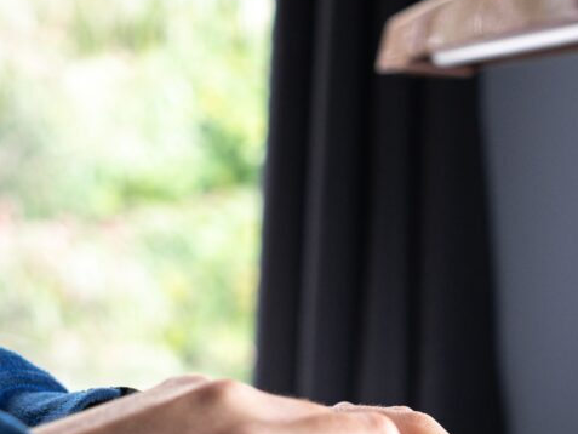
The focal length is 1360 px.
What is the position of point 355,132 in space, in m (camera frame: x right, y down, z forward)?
(0.11, -0.13, 2.19)

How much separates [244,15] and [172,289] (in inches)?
33.6

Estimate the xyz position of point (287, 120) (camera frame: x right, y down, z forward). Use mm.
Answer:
(-2, -156, 2224)

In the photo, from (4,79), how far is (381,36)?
6.63 feet

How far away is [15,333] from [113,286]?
321mm

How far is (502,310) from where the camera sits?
86.9 inches

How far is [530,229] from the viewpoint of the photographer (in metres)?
2.14

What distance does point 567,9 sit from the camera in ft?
3.46

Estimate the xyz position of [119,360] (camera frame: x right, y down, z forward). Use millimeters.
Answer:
(-514, 436, 4143)

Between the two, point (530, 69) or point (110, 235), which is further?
point (110, 235)

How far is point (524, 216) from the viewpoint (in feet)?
7.06

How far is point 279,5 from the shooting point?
7.27ft

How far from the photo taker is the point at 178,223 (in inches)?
163

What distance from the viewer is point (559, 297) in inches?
81.9

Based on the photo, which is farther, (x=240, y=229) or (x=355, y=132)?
(x=240, y=229)

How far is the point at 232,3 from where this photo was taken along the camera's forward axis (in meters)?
4.02

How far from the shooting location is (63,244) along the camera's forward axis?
4069 millimetres

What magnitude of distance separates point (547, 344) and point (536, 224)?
0.19 m

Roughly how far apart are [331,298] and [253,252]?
1966 mm

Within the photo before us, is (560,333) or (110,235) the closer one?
(560,333)

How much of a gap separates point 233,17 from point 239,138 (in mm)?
380
